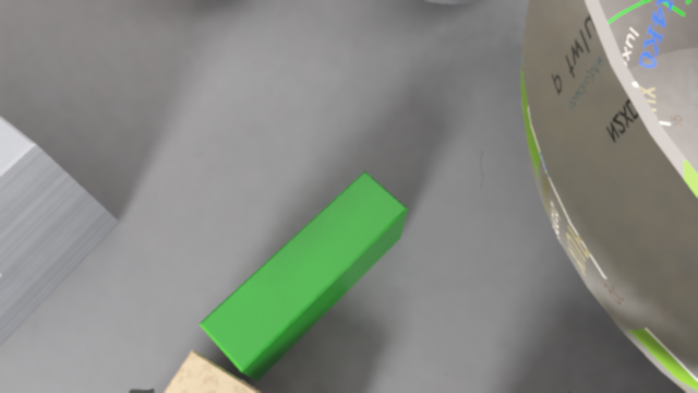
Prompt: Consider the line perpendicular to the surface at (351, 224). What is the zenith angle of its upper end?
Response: 0 deg.

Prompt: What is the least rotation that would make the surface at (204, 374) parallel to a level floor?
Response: 0 deg.

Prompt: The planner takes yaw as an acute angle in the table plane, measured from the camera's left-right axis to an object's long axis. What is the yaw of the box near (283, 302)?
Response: 45 deg.

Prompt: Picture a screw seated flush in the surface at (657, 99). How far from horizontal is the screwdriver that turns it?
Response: 90 deg.

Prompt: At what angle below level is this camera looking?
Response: 67 deg.

